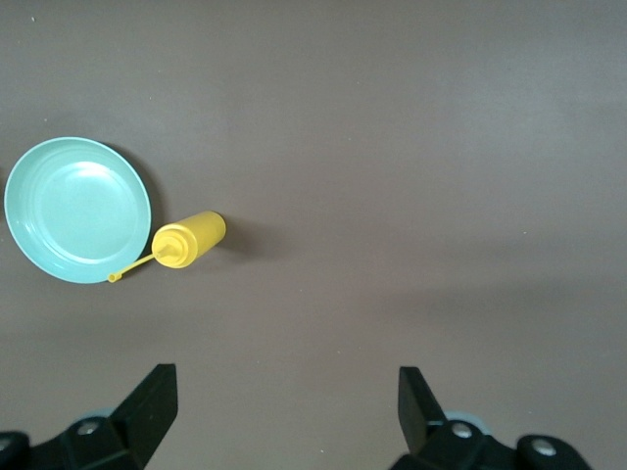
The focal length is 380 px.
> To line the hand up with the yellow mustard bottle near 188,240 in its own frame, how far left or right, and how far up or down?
left: 0.117 meters; up: 0.030 meters
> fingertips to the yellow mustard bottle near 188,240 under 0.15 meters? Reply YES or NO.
NO
